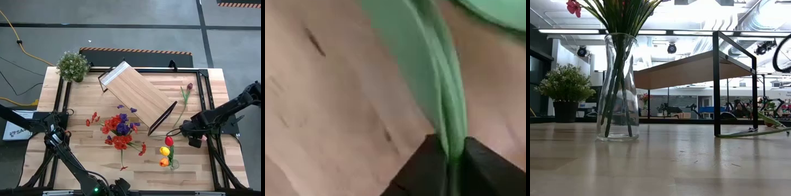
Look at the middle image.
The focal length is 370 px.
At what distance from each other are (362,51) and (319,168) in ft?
0.159

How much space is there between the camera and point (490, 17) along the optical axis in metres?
0.090

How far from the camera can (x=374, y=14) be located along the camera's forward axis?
0.094 metres

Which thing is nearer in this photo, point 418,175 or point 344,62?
point 418,175

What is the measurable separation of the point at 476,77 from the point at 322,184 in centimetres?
6.7

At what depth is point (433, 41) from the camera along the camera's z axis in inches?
3.67

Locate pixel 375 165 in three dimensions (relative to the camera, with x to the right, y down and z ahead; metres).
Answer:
(-0.006, 0.022, 0.125)

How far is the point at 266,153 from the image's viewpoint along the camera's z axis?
0.127 meters

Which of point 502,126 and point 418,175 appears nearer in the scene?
point 418,175

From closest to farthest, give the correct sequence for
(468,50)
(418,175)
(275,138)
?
(418,175), (468,50), (275,138)

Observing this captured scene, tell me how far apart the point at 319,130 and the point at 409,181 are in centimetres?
5.2

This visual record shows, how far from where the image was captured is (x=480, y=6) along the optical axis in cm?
8.8

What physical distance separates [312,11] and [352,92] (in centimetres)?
2.6

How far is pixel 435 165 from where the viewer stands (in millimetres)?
83

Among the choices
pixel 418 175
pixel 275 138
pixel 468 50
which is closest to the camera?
pixel 418 175

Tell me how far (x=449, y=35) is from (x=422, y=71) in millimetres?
12

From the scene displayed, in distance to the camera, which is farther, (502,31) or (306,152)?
(306,152)

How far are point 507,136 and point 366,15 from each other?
0.057 metres

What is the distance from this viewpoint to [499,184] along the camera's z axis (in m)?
0.072

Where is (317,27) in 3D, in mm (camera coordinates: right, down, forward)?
(-21, -19, 100)

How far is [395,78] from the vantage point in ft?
0.343

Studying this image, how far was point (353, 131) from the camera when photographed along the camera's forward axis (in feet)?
0.387

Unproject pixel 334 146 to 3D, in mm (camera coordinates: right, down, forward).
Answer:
(-20, 16, 122)
